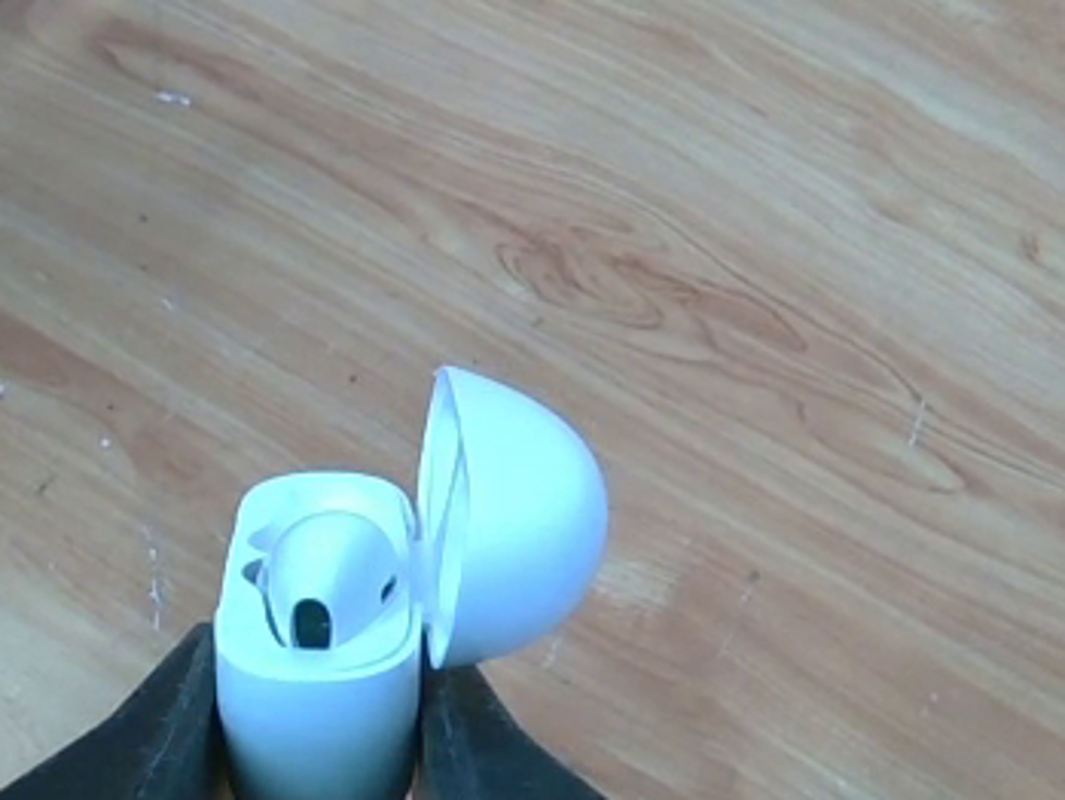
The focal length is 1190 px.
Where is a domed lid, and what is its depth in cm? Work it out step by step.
Position in the image: (514, 483)
Opposite edges: (505, 386), (519, 645)
Size in the image = √((519 − 505)² + (645 − 386)²) = 259 px
True size ≈ 2.6 cm
Distance = focal length × true size / size in the image = 1190 × 2.6 / 259 = 11.9 cm
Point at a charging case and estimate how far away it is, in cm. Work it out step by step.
Position in the image: (492, 557)
Opposite edges: (229, 759), (538, 405)
Size in the image = √((538 − 229)² + (759 − 405)²) = 470 px
True size ≈ 4.7 cm
Distance = focal length × true size / size in the image = 1190 × 4.7 / 470 = 11.9 cm
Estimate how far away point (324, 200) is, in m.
0.313
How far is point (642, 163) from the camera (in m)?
0.326
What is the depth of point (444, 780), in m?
0.098
